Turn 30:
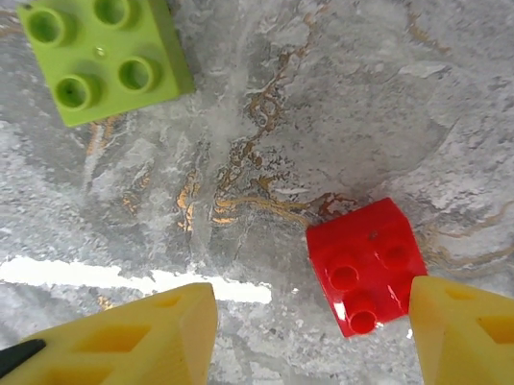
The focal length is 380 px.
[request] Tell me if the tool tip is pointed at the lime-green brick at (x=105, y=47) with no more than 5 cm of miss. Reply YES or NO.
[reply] NO
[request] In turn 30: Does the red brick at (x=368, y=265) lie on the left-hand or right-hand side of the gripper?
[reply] Aligning the TCP with the red brick at (x=368, y=265) requires a shift to the right.
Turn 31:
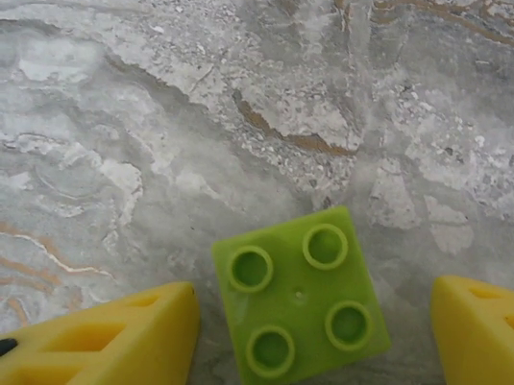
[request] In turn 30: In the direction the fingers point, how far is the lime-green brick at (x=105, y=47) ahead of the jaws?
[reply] Only counting the approach direction, the lime-green brick at (x=105, y=47) is forward of the fingertip plane by 2.7 cm.
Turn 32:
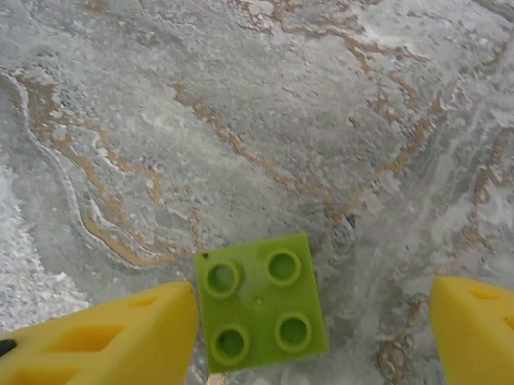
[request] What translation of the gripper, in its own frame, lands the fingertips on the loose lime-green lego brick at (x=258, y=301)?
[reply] The three-part move needed to put the fingertips on the loose lime-green lego brick at (x=258, y=301) is 1.4 cm to the left, 0.5 cm down and 0.3 cm forward.
